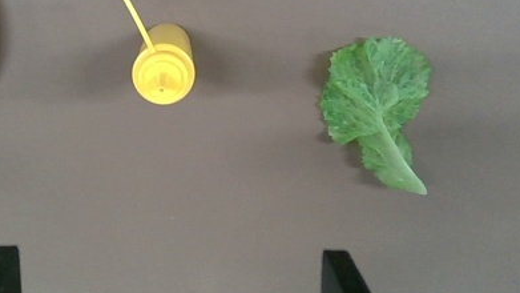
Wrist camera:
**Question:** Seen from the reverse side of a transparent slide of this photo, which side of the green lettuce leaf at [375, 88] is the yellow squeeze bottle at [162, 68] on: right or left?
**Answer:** right

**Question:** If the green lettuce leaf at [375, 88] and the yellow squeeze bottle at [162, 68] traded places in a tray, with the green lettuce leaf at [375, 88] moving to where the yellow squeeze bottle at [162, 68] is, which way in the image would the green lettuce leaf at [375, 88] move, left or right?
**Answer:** left

